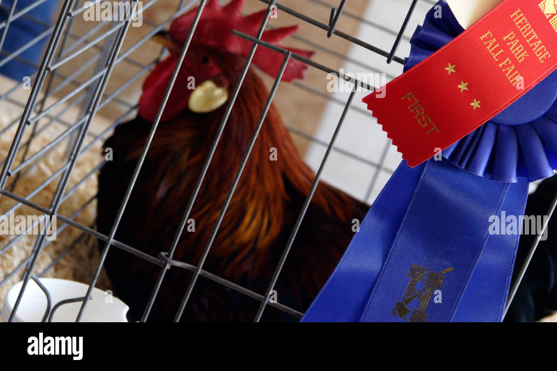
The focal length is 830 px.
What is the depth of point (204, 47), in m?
0.59
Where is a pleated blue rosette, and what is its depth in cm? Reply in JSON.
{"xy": [465, 200], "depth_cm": 39.6}
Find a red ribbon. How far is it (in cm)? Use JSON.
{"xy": [513, 43], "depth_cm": 36.5}
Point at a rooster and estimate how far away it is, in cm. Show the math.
Pixel: (251, 196)
Endpoints: (205, 5), (231, 319)
Apparent span = √((231 − 205)² + (319 − 5)²) = 315 px
Real span ≈ 22.0 cm
Distance = focal length × real span / apparent span = 830 × 22.0 / 315 = 58.0 cm
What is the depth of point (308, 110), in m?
0.80
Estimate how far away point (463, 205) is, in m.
0.40
